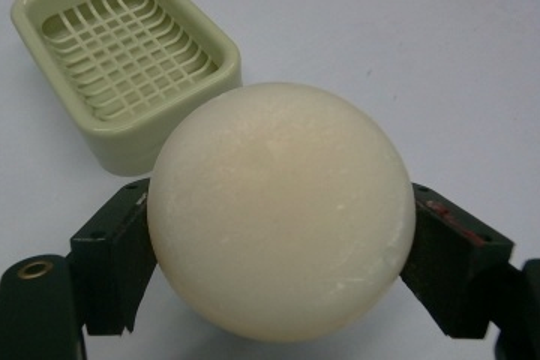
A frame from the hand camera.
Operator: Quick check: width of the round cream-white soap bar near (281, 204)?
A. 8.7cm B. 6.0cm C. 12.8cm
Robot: B. 6.0cm
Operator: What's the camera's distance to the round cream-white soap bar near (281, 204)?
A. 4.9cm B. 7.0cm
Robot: B. 7.0cm
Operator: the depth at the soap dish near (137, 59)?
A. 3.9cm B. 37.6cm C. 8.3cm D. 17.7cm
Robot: D. 17.7cm
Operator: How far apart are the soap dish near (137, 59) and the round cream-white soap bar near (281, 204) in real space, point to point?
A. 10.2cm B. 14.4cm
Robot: B. 14.4cm
